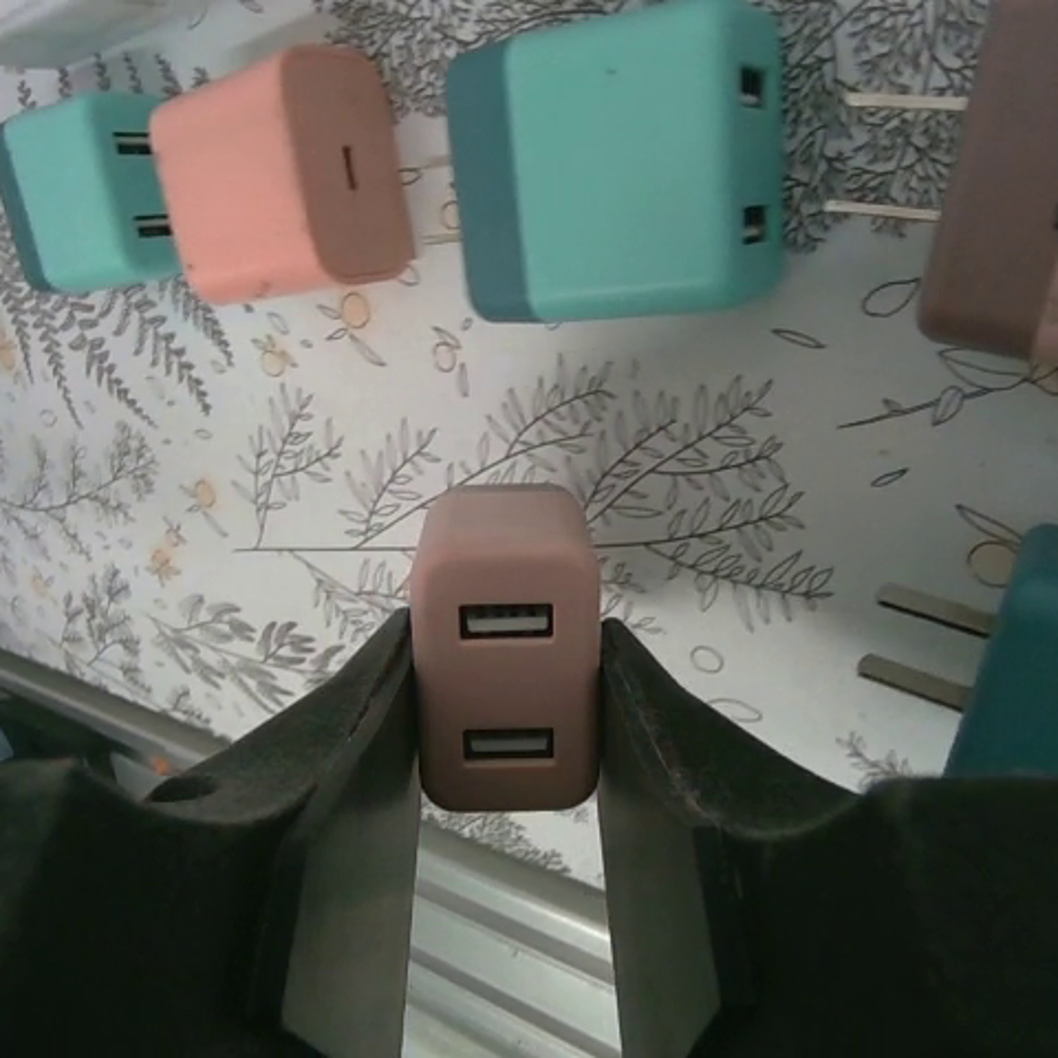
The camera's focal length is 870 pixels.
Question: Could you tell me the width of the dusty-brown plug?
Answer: 2.6 cm.

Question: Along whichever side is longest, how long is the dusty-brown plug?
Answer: 5.0 cm.

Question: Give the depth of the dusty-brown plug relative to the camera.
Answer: 11.8 cm.

